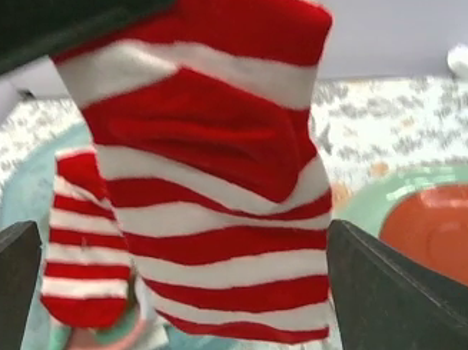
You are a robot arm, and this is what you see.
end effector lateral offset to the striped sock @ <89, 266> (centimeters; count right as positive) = -8.6
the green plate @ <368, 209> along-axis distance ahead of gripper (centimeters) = 22.0
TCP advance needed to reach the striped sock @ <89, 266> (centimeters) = 16.9
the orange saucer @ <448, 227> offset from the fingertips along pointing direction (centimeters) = 18.0
